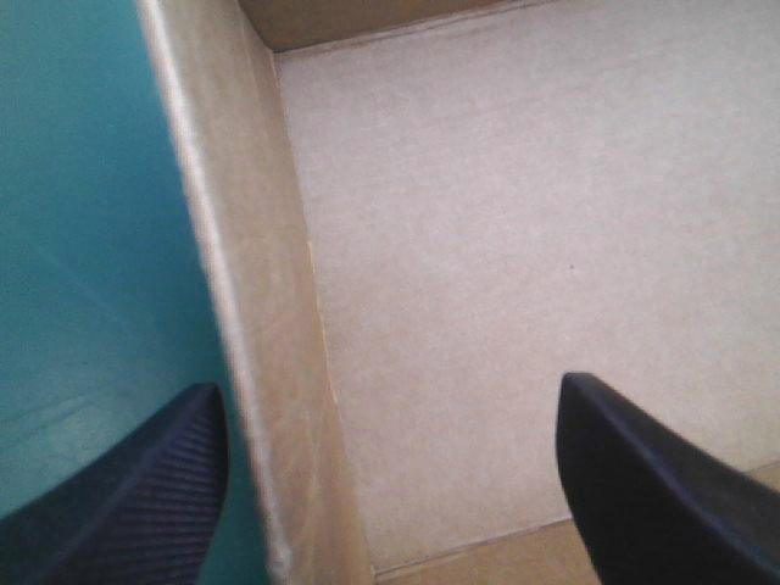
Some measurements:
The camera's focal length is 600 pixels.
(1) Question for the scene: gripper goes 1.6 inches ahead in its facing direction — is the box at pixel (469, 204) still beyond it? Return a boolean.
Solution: true
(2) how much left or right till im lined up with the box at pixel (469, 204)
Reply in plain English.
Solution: For the fingers to line up with the box at pixel (469, 204), the hand should shift 2.7 centimeters right.
